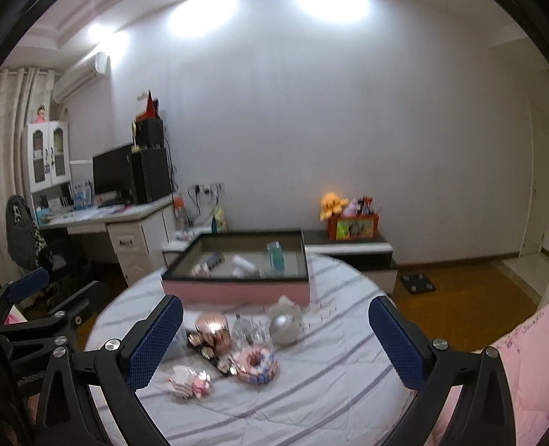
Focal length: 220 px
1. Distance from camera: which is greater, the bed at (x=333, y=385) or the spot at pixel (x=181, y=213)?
the spot at pixel (x=181, y=213)
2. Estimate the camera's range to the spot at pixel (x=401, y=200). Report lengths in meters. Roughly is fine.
approximately 1.5 metres
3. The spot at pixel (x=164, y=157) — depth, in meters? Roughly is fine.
approximately 1.4 metres
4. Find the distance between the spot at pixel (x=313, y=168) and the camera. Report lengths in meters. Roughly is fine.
approximately 1.4 metres
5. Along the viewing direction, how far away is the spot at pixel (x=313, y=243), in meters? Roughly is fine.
approximately 1.3 metres
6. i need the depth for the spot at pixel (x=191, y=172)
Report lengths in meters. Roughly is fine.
approximately 1.5 metres
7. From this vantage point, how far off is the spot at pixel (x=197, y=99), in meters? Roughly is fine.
approximately 1.3 metres
